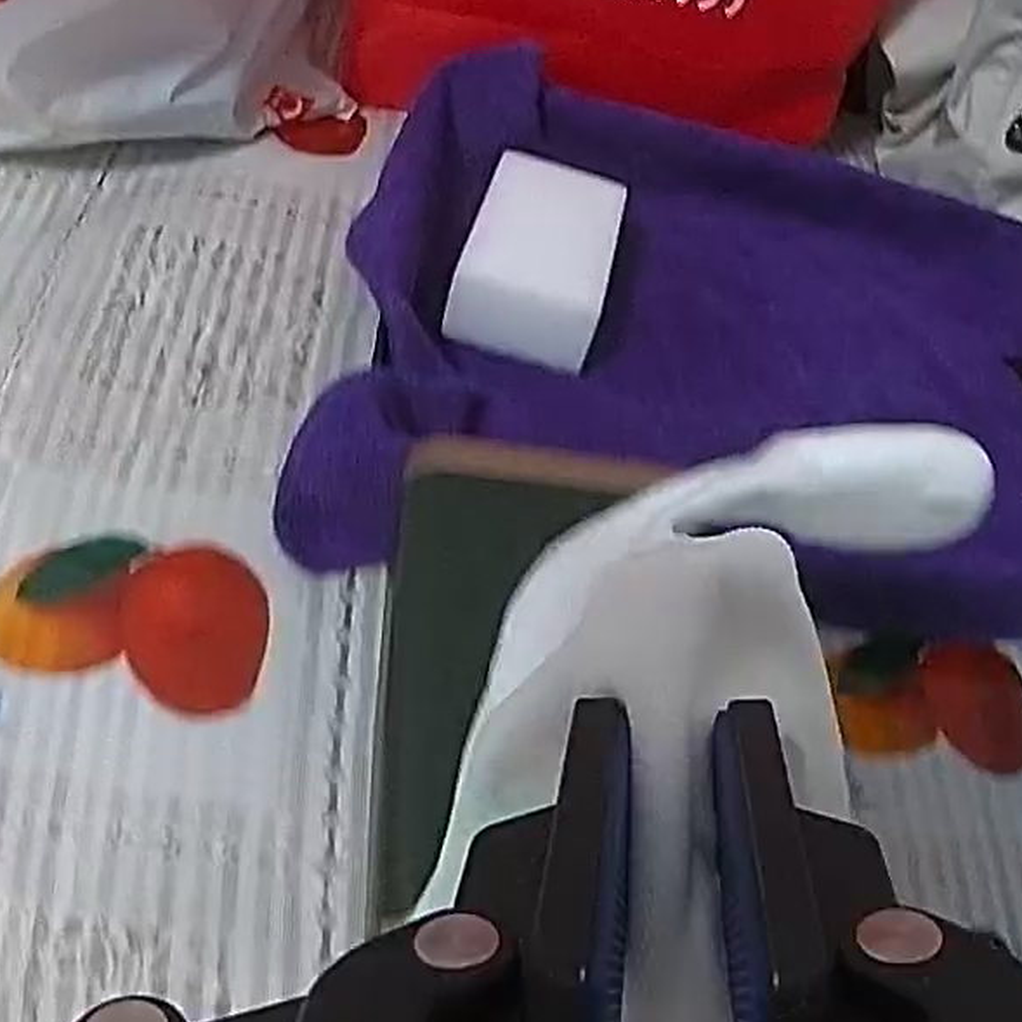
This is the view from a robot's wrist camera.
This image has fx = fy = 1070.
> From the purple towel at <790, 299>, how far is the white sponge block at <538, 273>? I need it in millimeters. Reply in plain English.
A string stretched from the purple towel to the white sponge block would measure 126 millimeters.
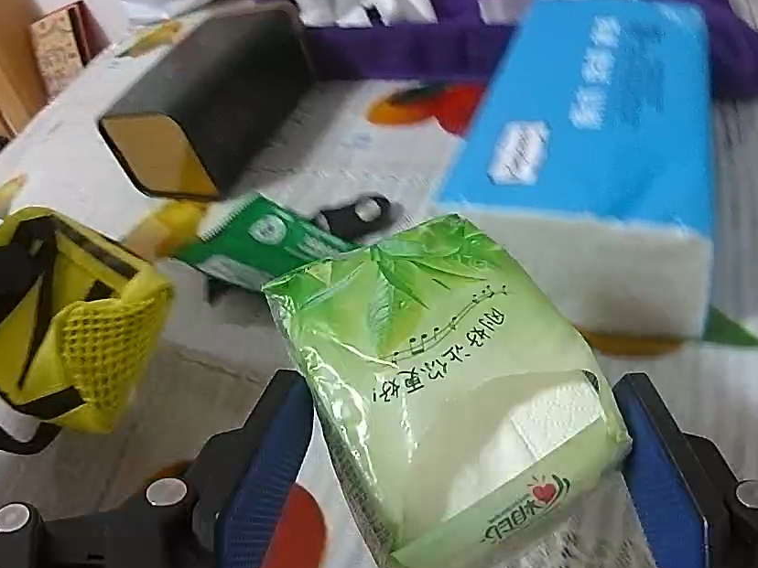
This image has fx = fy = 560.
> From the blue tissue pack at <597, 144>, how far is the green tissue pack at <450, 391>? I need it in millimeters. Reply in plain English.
A string stretched from the blue tissue pack at <597, 144> to the green tissue pack at <450, 391> would measure 103 millimeters.
